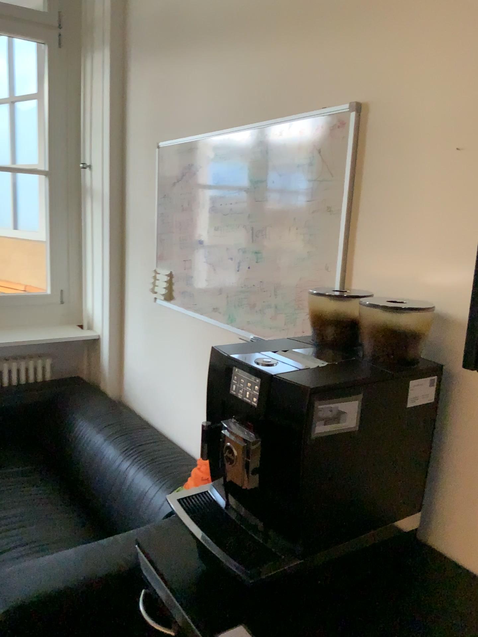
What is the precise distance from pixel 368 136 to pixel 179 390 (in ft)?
4.45

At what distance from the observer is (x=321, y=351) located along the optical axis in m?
1.22

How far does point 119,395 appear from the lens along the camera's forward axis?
9.43 feet

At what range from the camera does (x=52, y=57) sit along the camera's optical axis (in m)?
3.02

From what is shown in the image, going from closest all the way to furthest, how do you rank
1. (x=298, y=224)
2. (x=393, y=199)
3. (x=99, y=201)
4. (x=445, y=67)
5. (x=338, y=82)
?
(x=445, y=67)
(x=393, y=199)
(x=338, y=82)
(x=298, y=224)
(x=99, y=201)

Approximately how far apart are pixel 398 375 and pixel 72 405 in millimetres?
2087

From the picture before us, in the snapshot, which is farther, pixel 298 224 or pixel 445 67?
pixel 298 224

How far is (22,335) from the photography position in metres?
3.07

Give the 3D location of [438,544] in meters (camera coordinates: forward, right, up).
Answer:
(1.20, 0.45, -0.53)

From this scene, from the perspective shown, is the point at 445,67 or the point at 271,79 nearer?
the point at 445,67

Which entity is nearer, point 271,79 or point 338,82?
point 338,82

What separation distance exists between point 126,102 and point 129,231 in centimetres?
63

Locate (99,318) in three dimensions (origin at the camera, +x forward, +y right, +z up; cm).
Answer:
(312, -82, -4)

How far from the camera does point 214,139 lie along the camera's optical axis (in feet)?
6.29

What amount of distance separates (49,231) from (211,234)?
1.64 m

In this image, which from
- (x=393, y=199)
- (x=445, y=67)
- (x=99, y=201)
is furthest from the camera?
(x=99, y=201)

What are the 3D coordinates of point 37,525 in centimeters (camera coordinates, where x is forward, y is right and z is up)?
(202, -77, -82)

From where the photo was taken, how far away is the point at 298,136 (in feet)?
4.95

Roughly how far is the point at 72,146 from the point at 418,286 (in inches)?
98.2

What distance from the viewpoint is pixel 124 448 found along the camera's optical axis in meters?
2.25

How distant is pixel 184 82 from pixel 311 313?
4.36ft

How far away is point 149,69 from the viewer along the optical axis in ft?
7.77

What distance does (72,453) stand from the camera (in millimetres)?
2477
